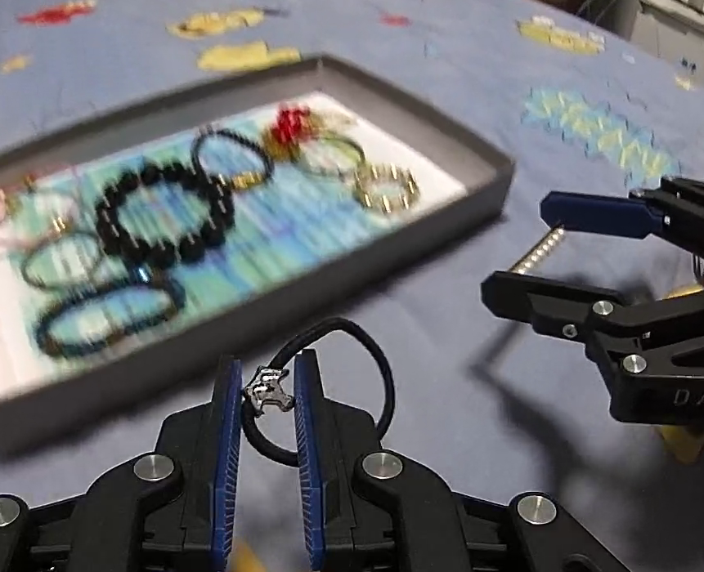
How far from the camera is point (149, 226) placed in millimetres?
258

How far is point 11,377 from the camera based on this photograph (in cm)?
17.9

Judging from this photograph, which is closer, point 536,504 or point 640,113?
point 536,504

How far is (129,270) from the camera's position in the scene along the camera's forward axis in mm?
234

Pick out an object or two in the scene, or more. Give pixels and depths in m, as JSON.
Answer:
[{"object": "small silver charm", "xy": [270, 392], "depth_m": 0.134}]

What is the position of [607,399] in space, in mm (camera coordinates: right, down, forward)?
(116, 52, 203)

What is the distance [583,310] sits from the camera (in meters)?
0.155

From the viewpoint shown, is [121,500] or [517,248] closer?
[121,500]

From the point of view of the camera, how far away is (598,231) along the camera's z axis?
0.216 metres

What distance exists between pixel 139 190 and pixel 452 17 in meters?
0.520

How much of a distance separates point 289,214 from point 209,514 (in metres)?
0.221

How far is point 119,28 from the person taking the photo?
509mm

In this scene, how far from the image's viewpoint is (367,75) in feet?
1.122

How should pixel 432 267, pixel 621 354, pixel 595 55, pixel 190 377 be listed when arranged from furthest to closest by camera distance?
1. pixel 595 55
2. pixel 432 267
3. pixel 190 377
4. pixel 621 354

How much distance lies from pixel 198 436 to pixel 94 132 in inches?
10.68

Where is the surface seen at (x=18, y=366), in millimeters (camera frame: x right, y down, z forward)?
(-144, 39, 184)

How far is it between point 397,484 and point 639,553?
155 mm

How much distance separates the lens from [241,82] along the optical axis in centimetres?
33.7
